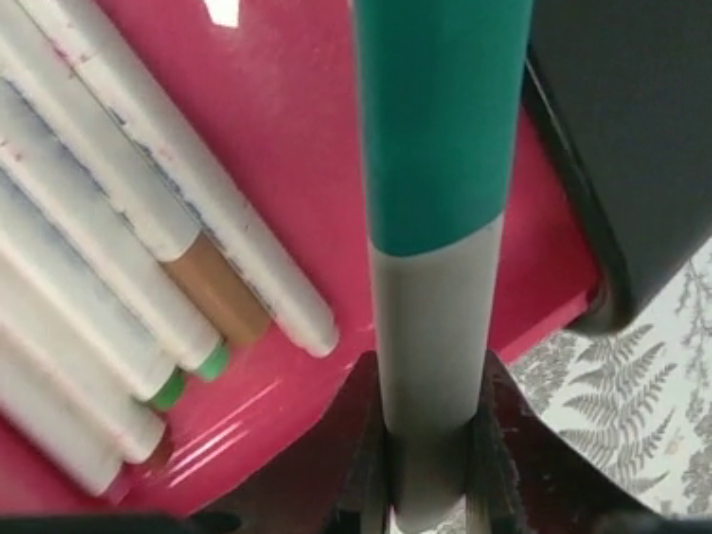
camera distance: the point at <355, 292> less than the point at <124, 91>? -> no
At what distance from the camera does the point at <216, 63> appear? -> approx. 19.3 cm
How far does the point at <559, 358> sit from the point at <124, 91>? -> approx. 31.4 cm
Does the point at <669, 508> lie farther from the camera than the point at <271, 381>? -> yes
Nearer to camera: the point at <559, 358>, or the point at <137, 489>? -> the point at <137, 489>
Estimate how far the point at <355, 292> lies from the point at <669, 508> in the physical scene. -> approx. 38.2 cm
